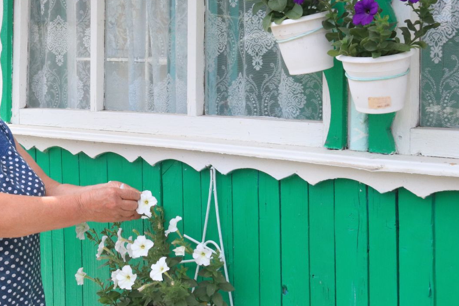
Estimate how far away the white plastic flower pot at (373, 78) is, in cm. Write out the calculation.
Edge pixels: (336, 56), (410, 56)
True span ≈ 20.1 cm
Span in the image = 410 − 336 = 74 px
Focal length ≈ 680 px
Depth = focal length × true span ÷ span in the image = 680 × 20.1 ÷ 74 = 184.7 cm
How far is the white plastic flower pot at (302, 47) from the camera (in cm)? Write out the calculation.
Edge pixels: (270, 25), (327, 13)
True span ≈ 17.0 cm
Span in the image = √((327 − 270)² + (25 − 13)²) = 58 px
Depth = focal length × true span ÷ span in the image = 680 × 17.0 ÷ 58 = 199.3 cm
